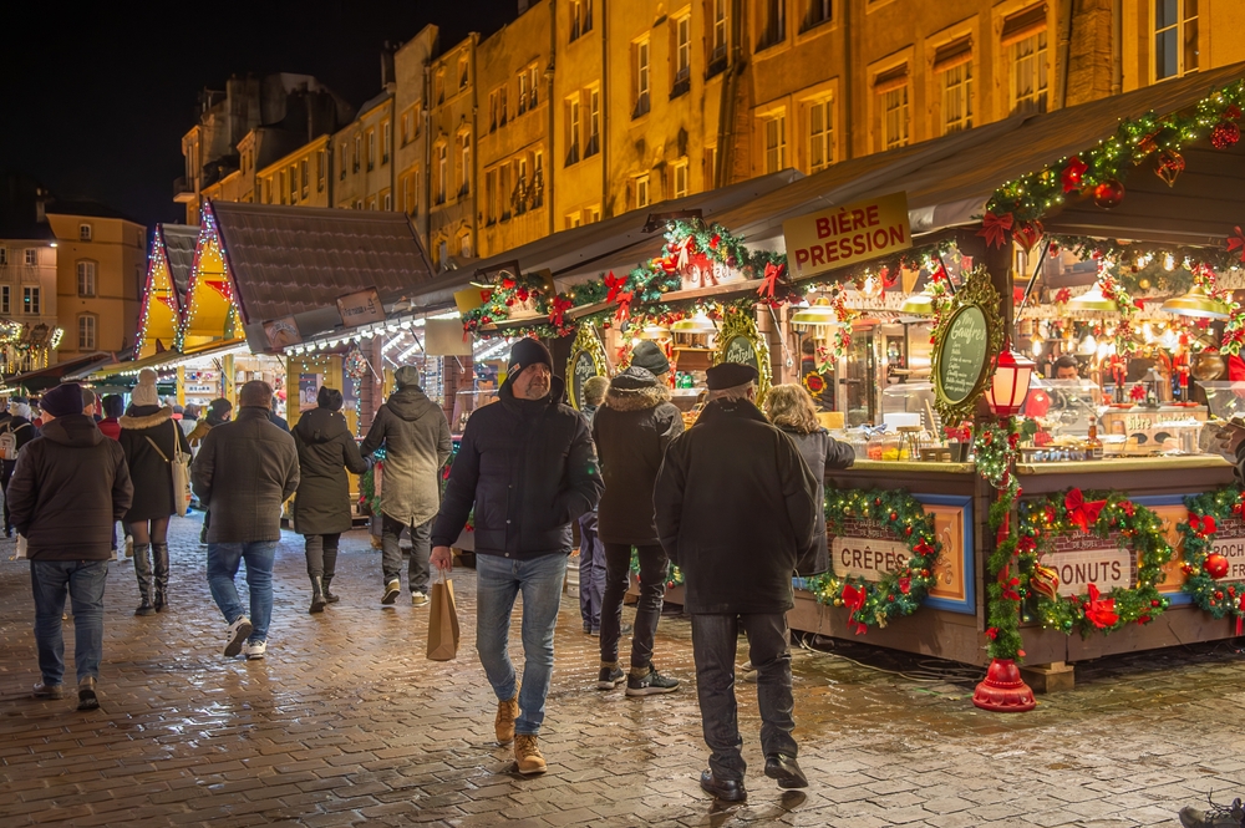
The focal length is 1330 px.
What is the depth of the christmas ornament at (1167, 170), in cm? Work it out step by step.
Edge pixels: (1179, 152), (1160, 178)
Actual size ≈ 19.0 cm
Size in pixels = √((1179 − 1160)² + (178 − 152)²) = 32 px
Distance = focal length × actual size / size in pixels = 1330 × 19.0 / 32 = 789.7 cm
